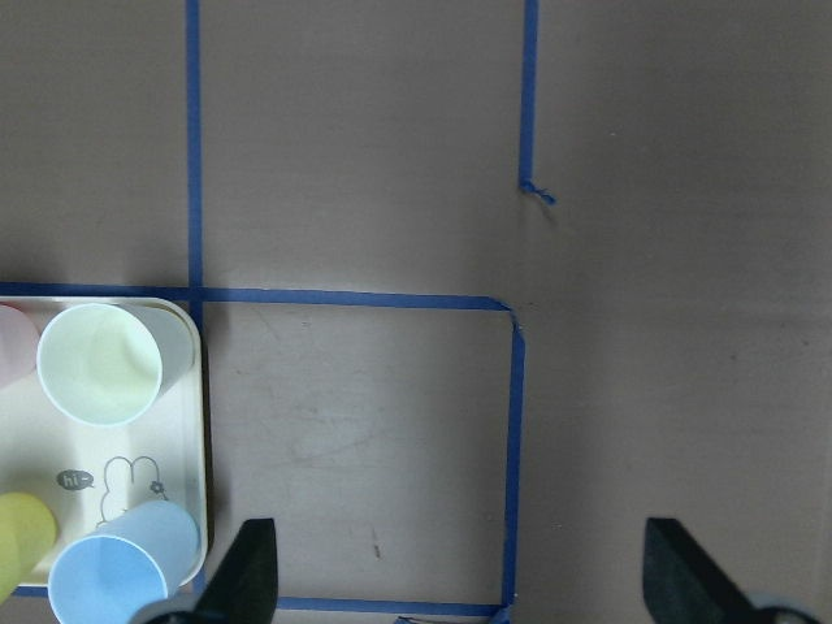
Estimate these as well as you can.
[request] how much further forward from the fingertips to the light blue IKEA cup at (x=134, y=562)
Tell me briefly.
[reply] Approx. 27.1 centimeters.
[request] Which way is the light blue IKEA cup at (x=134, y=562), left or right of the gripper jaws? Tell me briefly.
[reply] I'd say left.
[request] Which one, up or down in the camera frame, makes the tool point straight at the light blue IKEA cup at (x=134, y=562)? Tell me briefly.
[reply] It's down.
